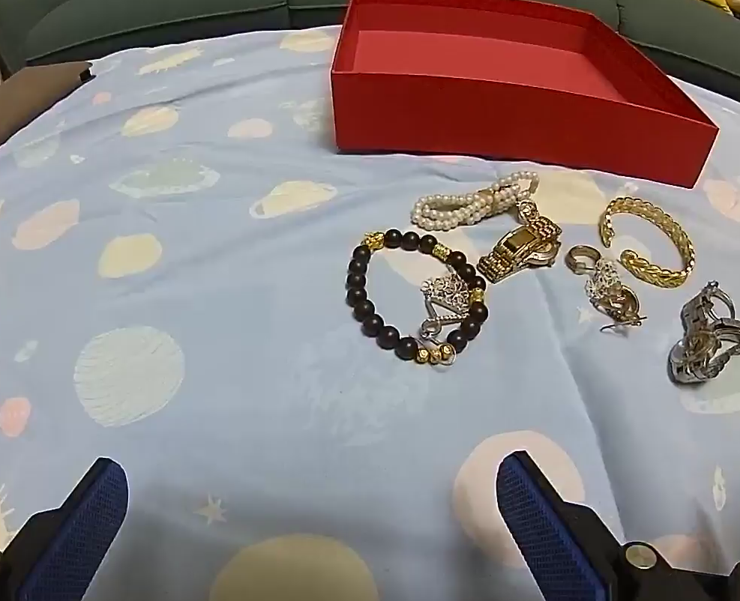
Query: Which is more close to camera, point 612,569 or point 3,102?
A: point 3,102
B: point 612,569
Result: B
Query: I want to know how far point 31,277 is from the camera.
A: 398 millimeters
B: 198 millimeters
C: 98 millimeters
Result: B
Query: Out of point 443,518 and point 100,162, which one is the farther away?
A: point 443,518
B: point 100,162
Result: B
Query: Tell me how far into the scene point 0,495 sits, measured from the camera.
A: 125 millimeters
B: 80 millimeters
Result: A
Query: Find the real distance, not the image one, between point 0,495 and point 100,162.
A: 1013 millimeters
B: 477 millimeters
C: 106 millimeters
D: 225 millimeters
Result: D
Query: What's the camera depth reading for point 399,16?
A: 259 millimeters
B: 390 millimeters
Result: B
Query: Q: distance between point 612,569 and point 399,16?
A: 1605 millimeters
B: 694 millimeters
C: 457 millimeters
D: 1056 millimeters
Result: C
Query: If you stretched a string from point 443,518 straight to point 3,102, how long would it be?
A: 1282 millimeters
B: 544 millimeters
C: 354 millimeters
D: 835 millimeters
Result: B
